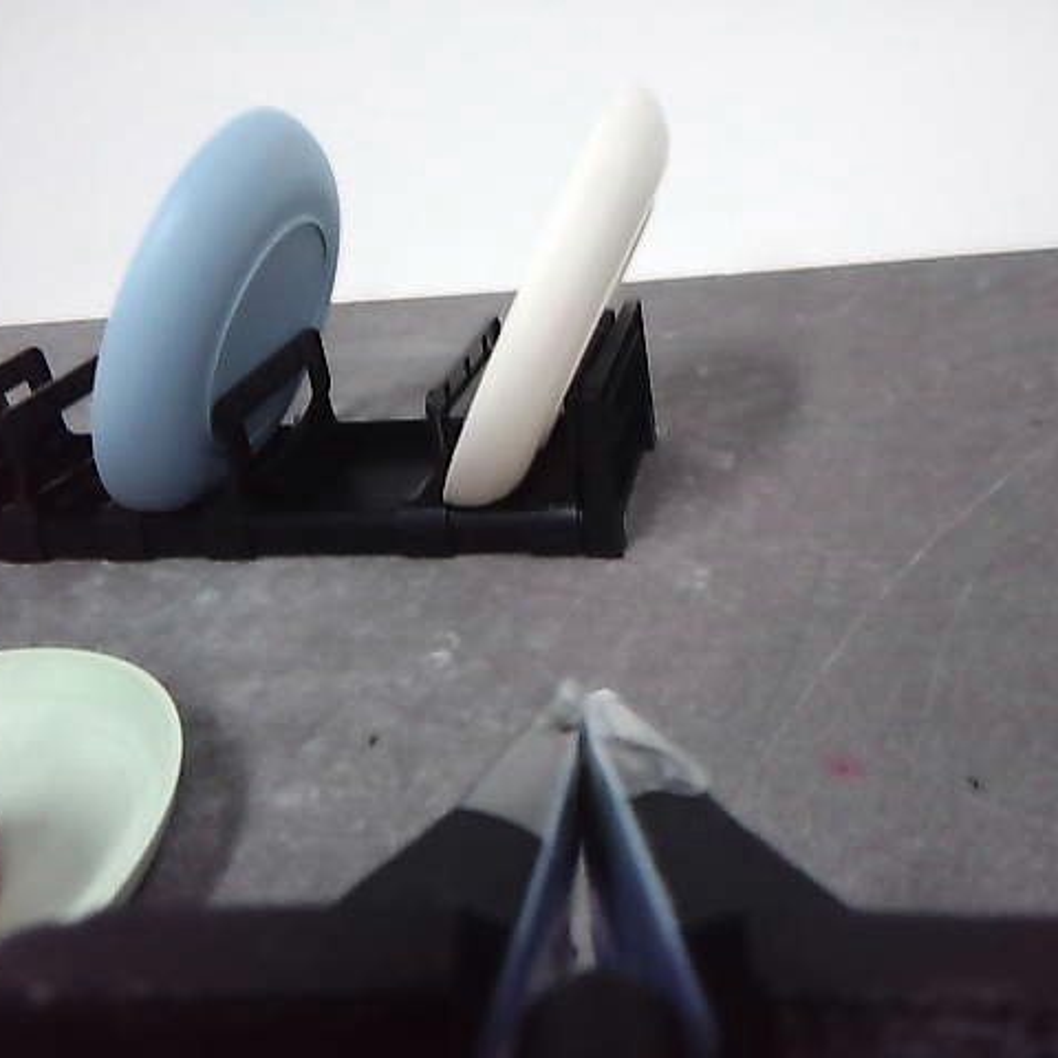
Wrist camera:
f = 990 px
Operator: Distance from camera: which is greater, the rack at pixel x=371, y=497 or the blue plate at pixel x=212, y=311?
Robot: The rack.
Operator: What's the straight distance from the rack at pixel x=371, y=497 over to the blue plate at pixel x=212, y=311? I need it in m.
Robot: Approx. 0.131 m.
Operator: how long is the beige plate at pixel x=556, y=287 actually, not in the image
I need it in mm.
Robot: Approx. 175 mm.
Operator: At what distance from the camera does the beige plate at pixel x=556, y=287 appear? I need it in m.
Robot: Approx. 0.352 m.
